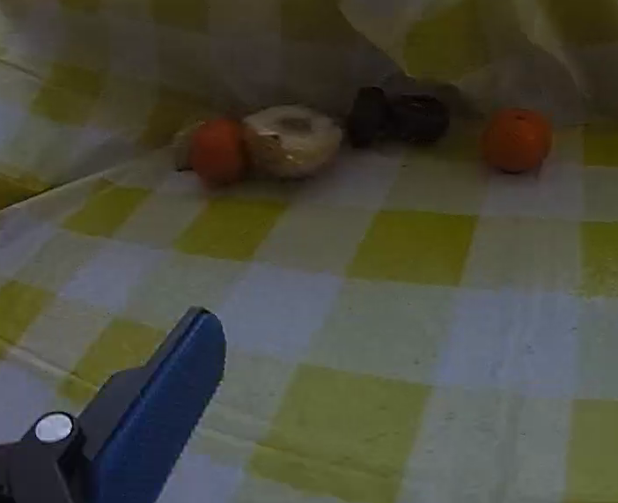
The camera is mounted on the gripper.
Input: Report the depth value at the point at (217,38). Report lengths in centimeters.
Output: Approx. 38.6 cm.
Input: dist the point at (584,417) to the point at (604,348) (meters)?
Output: Approx. 0.036 m.
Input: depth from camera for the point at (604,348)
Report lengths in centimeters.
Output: Approx. 19.8 cm.
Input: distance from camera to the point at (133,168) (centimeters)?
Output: Approx. 41.9 cm.
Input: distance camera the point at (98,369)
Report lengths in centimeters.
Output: Approx. 25.9 cm.
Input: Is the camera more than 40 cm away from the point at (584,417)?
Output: No.
